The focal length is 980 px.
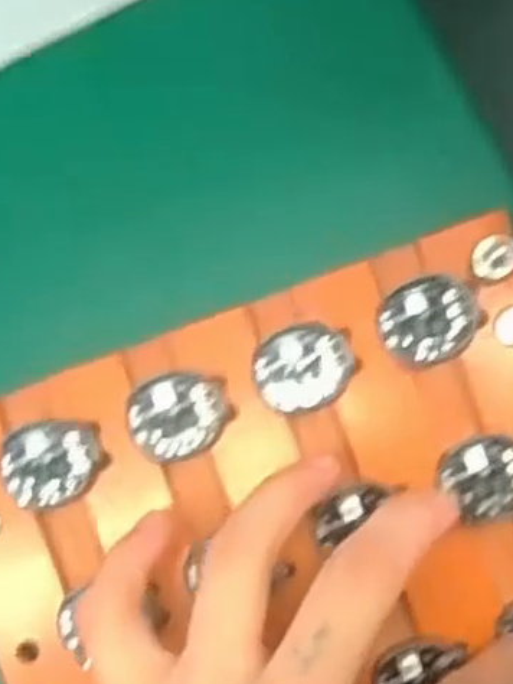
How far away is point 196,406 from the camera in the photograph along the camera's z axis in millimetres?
293

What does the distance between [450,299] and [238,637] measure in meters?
0.120

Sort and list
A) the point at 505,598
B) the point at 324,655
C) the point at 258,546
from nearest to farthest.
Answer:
the point at 324,655
the point at 258,546
the point at 505,598

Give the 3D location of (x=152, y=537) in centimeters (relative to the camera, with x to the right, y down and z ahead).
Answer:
(-2.9, 5.4, 27.1)

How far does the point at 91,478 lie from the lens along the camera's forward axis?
0.293 metres

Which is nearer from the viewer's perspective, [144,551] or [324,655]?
[324,655]

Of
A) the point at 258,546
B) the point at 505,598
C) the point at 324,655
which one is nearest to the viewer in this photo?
the point at 324,655

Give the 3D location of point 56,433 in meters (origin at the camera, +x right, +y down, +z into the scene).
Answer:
(-0.059, 0.028, 0.295)

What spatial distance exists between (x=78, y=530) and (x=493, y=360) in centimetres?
13.5

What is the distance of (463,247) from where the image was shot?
29.8 centimetres

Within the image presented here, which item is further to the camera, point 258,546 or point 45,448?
point 45,448

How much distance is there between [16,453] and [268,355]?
80 mm

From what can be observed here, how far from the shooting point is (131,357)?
0.303m

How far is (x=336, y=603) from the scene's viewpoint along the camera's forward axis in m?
0.229

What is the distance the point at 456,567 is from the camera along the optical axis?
0.938 feet

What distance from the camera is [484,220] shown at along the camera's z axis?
0.302 metres

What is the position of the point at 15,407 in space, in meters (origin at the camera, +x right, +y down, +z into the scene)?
(-0.072, 0.021, 0.303)

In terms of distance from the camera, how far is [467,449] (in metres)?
0.287

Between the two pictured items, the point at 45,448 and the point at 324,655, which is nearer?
the point at 324,655

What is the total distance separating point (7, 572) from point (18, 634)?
1.9 cm

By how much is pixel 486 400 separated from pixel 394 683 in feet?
0.292

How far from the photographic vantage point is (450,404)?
0.962ft

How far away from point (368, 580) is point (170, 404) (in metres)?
0.089
